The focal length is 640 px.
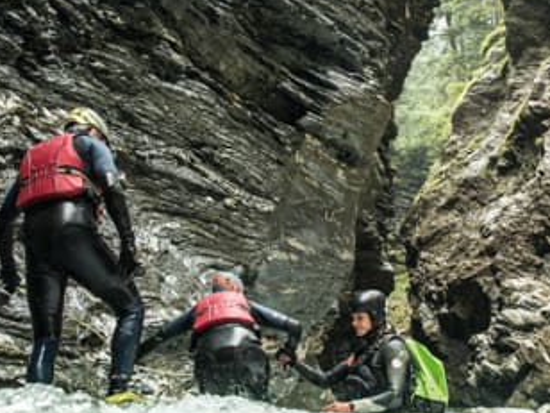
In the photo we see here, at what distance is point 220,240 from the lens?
1164cm

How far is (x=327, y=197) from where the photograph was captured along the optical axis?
14.8 metres

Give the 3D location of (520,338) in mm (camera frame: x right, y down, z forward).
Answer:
(6363, 3511, 18651)

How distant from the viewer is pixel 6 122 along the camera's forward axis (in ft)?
28.9

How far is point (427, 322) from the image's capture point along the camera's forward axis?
23419 millimetres

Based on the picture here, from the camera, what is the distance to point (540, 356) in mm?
17656

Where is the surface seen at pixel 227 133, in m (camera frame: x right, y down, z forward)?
(-1.00, -1.51, 13.26)

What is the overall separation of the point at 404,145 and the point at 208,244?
3601 cm

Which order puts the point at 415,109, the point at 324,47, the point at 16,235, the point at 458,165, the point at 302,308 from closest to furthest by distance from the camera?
1. the point at 16,235
2. the point at 302,308
3. the point at 324,47
4. the point at 458,165
5. the point at 415,109

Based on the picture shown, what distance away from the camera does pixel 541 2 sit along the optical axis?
27540 millimetres

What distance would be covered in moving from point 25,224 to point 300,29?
11.2m

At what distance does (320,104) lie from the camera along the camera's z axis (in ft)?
51.3

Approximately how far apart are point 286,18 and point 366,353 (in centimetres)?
931

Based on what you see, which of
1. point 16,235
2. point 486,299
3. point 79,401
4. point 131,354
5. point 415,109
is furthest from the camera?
point 415,109

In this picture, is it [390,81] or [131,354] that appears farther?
[390,81]

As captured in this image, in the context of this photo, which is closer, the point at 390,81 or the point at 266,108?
the point at 266,108

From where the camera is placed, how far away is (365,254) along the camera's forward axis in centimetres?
2063

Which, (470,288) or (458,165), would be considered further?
(458,165)

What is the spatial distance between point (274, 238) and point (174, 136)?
2881 mm

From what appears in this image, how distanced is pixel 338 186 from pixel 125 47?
600 cm

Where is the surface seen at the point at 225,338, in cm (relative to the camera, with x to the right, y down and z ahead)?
(-55, 144, 702)

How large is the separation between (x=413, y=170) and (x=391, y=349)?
35.7 m

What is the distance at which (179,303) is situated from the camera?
9827 mm
